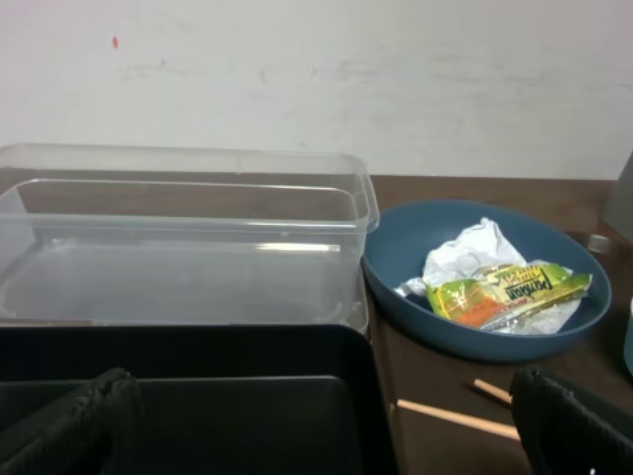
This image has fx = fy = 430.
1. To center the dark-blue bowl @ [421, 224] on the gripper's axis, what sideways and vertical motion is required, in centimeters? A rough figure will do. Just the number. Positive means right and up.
10, -11
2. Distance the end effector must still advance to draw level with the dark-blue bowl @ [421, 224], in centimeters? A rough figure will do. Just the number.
33
